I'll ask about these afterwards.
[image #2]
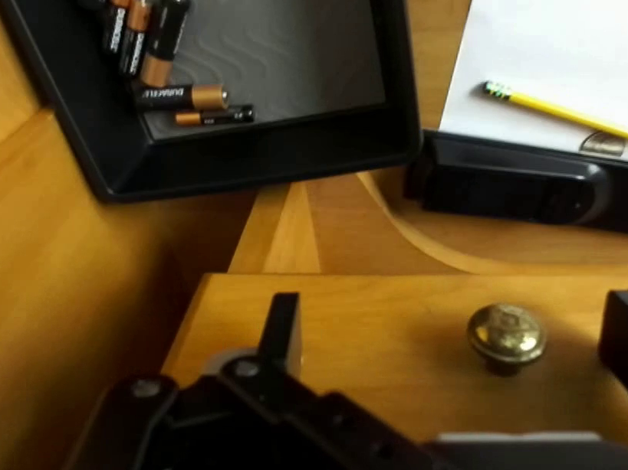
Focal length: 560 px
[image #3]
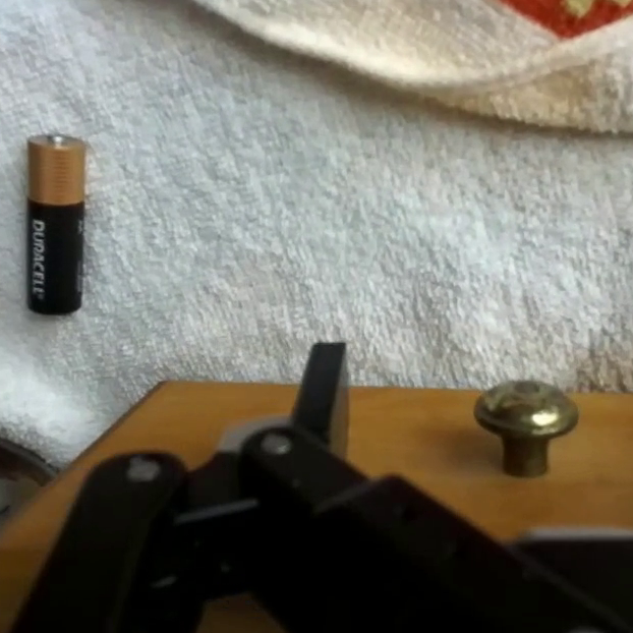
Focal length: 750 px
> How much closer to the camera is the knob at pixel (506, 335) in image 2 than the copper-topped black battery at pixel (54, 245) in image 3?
41mm
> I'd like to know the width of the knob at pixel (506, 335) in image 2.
roughly 22mm
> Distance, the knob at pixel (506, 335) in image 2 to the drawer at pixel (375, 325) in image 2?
roughly 42mm
